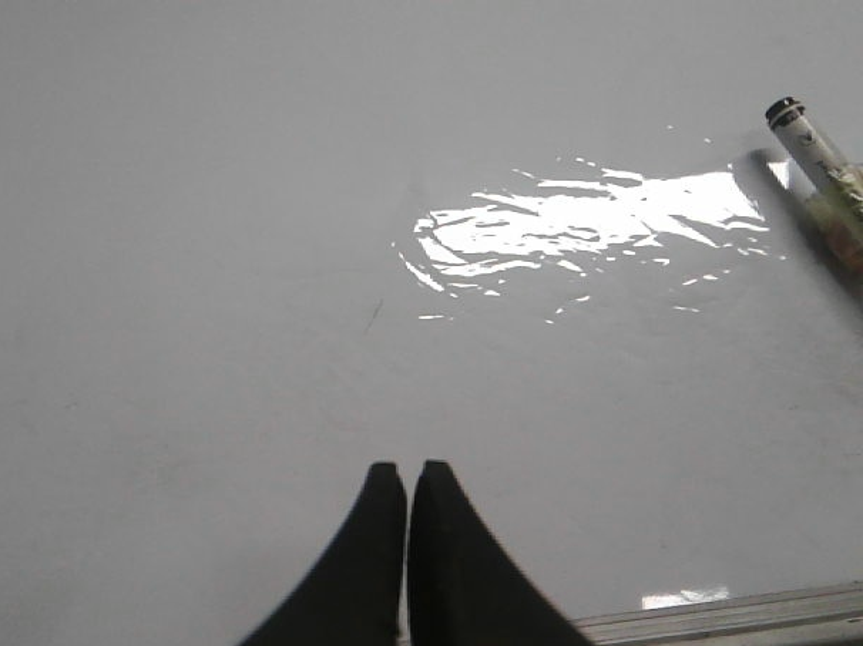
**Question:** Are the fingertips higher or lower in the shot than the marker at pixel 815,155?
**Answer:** The fingertips are lower in the shot.

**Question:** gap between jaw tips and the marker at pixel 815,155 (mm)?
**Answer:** It's 263 millimeters.

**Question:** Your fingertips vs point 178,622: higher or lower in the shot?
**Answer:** In the shot, the fingertips appear higher than point 178,622.

